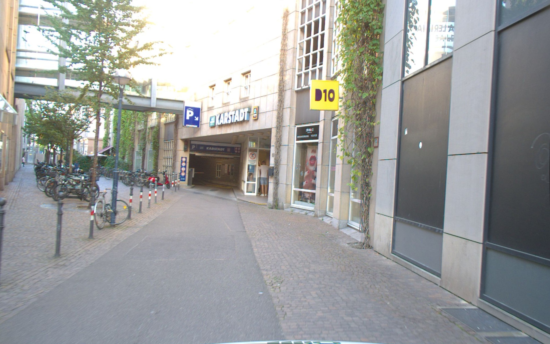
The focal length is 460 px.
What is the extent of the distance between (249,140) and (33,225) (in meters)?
15.2

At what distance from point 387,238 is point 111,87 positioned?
11.7 m

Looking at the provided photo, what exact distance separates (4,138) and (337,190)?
1548 centimetres

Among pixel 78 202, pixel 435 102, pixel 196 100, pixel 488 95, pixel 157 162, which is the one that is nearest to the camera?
pixel 488 95

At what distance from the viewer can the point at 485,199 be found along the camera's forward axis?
5397 millimetres

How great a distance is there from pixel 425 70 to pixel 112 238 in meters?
7.22

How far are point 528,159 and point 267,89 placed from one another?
16.4 m

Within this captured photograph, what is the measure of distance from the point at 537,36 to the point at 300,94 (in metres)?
14.0

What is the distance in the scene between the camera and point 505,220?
5.08 m

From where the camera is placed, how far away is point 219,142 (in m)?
32.8

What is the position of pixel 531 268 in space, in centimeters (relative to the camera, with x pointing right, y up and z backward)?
(249, -94, -458)

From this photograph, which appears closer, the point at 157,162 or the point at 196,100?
the point at 196,100

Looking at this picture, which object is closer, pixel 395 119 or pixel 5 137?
pixel 395 119

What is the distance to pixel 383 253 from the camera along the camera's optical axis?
8634mm

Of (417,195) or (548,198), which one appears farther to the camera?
(417,195)

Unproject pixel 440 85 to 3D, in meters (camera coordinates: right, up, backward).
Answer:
(2.34, 1.16, -6.71)

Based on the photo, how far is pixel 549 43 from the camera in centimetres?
449

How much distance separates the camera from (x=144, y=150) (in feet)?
137

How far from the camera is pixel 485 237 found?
5.38 m

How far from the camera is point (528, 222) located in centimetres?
469

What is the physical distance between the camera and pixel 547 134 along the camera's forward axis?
4410 millimetres

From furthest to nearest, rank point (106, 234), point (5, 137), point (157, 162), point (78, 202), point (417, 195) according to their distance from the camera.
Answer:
point (157, 162) → point (5, 137) → point (78, 202) → point (106, 234) → point (417, 195)

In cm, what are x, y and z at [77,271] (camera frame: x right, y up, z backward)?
(-300, -145, -688)
